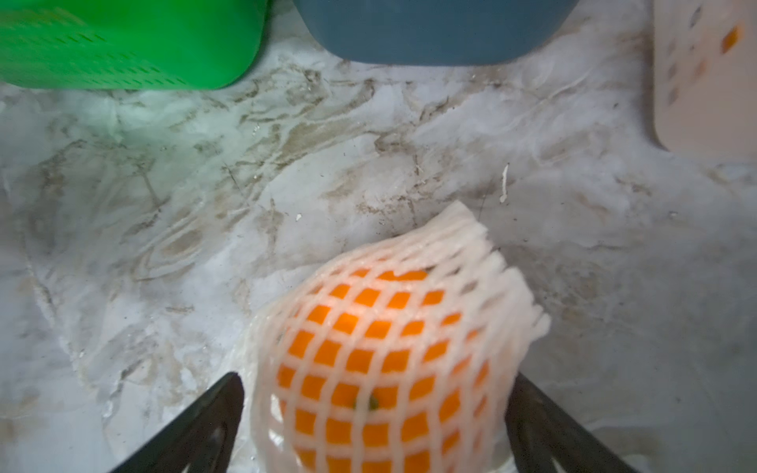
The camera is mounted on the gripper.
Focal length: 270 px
[request] to get to the green basket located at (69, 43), which way does the gripper go and how far on each axis
In inches, please.
[reply] left: 5.4 / up: 4.2 / forward: 3.1
